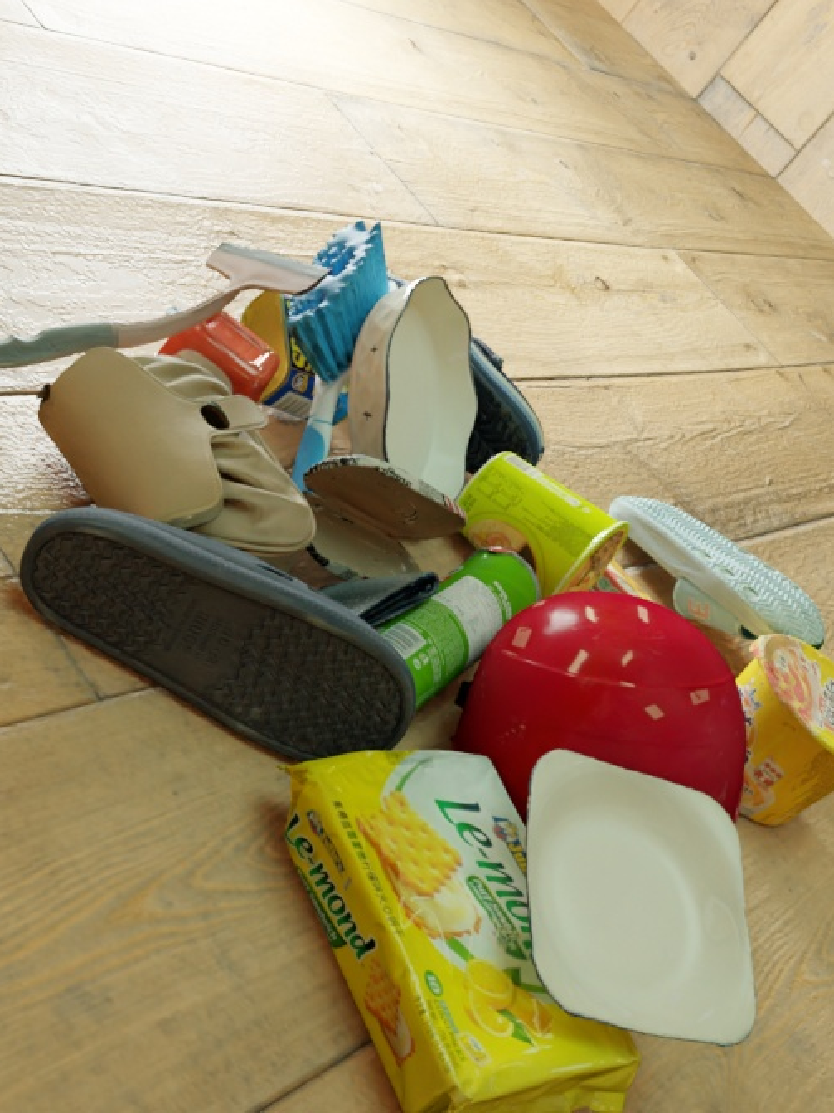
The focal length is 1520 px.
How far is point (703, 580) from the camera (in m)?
1.421
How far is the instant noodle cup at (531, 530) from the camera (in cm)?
128.8
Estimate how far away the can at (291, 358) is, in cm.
128.2
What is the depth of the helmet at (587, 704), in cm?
105.6
